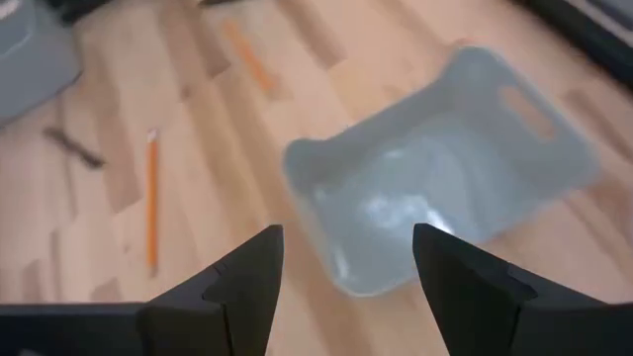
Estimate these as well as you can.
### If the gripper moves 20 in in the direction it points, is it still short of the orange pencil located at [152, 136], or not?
no

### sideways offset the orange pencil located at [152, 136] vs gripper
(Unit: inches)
left: 8.8

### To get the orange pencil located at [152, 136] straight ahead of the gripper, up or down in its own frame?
down

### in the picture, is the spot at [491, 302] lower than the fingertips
yes

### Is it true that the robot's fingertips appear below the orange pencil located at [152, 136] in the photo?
yes

